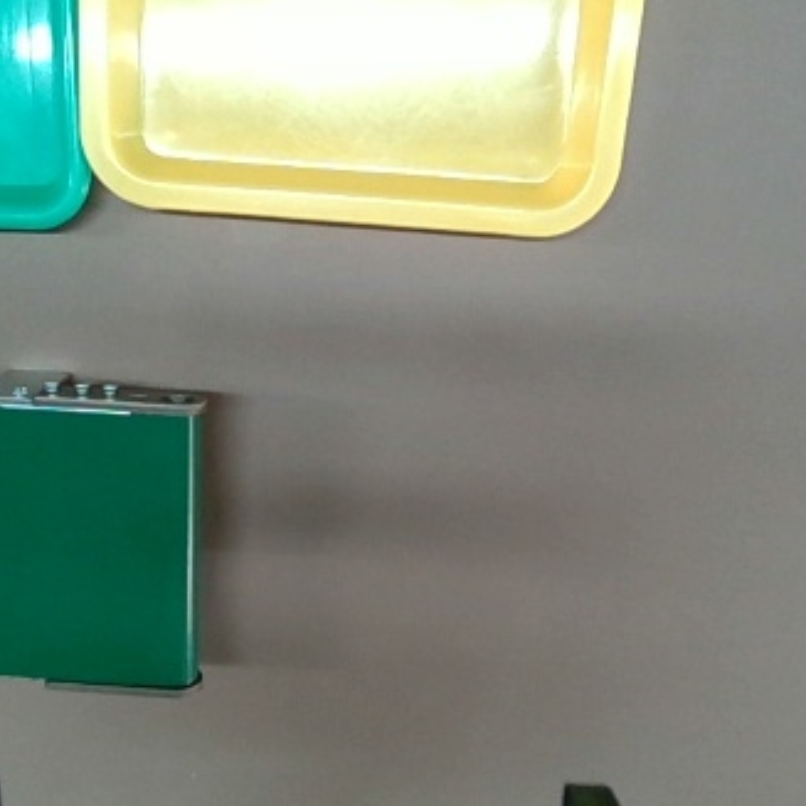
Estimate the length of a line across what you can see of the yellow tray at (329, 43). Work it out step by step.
Actual size ≈ 26.4 cm
Opposite edges: (82, 50), (634, 50)
Size in pixels = 634 - 82 = 552 px
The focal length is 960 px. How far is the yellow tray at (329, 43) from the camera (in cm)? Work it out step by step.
Depth = focal length * actual size / size in pixels = 960 * 26.4 / 552 = 45.9 cm
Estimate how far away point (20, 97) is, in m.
0.49
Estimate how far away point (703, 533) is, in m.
0.55
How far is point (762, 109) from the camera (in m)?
0.48
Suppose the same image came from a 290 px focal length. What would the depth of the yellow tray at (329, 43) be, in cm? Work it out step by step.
Depth = focal length * actual size / size in pixels = 290 * 26.4 / 552 = 13.9 cm
